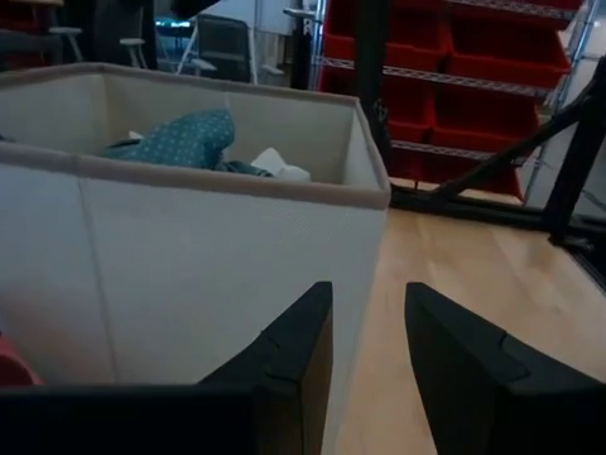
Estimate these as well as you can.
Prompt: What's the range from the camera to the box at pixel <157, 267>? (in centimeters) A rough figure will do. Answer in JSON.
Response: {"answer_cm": 21}

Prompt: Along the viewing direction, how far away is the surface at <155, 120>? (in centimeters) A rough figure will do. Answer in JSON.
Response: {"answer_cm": 44}

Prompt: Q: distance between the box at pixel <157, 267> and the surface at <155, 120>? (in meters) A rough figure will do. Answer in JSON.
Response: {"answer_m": 0.28}

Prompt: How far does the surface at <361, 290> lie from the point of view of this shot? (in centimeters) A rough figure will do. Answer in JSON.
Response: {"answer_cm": 21}

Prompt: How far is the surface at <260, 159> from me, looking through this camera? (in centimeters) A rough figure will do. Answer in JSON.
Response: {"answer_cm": 41}

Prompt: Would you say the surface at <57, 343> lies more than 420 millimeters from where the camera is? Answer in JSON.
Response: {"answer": false}

